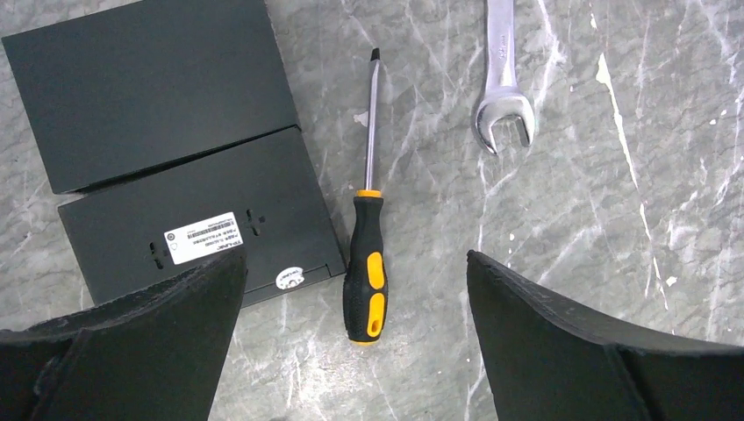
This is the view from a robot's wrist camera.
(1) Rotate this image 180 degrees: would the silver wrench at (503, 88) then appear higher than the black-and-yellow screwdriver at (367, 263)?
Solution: No.
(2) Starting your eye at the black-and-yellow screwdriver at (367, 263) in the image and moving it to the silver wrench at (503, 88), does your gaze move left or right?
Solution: Right.
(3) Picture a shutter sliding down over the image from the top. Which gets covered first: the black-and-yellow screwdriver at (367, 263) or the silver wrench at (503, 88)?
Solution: The silver wrench.
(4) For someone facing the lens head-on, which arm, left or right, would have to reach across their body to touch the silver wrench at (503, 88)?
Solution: Right.
